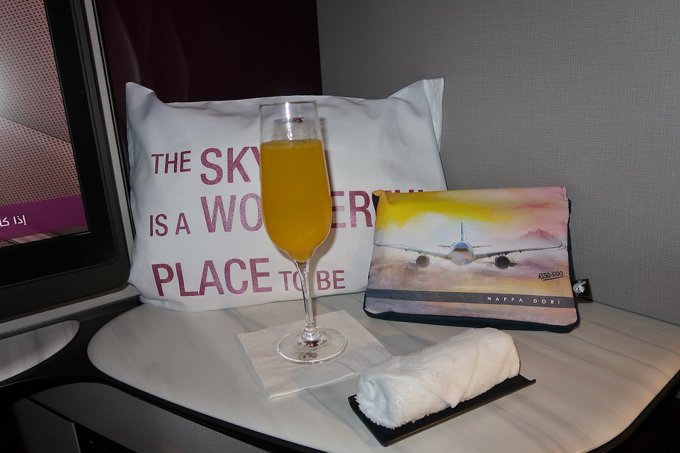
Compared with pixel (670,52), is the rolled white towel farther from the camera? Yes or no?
no

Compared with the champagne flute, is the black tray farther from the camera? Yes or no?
no

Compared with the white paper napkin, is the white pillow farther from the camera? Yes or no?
yes

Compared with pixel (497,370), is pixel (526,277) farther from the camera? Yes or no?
yes

